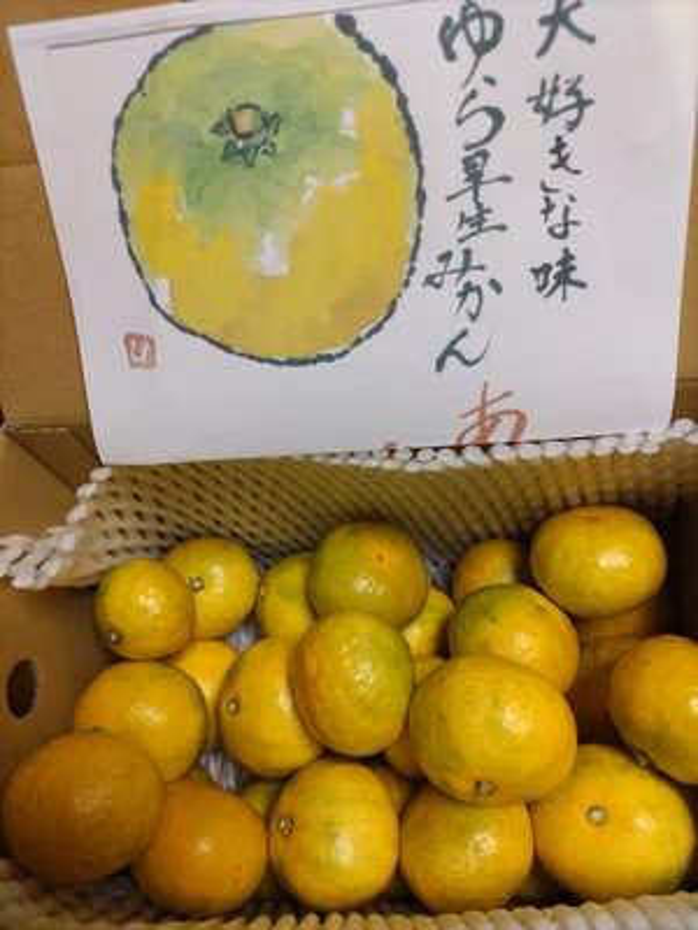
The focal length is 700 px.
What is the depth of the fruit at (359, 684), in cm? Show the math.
Endpoints: (353, 612), (354, 758)
Physical size ≈ 6.6 cm
Size in pixels = √((354 - 353)² + (758 - 612)²) = 146 px
Distance = focal length × physical size / size in pixels = 700 × 6.6 / 146 = 31.6 cm
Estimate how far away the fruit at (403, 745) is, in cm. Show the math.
Endpoints: (425, 656), (402, 777)
Physical size ≈ 6.3 cm
Size in pixels = √((425 - 402)² + (777 - 656)²) = 123 px
Distance = focal length × physical size / size in pixels = 700 × 6.3 / 123 = 35.9 cm
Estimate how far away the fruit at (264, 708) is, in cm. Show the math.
Endpoints: (249, 646), (285, 777)
Physical size ≈ 6.8 cm
Size in pixels = √((285 - 249)² + (777 - 646)²) = 136 px
Distance = focal length × physical size / size in pixels = 700 × 6.8 / 136 = 35.0 cm
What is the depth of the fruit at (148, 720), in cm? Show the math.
Endpoints: (91, 682), (205, 746)
Physical size ≈ 6.6 cm
Size in pixels = √((205 - 91)² + (746 - 682)²) = 131 px
Distance = focal length × physical size / size in pixels = 700 × 6.6 / 131 = 35.3 cm
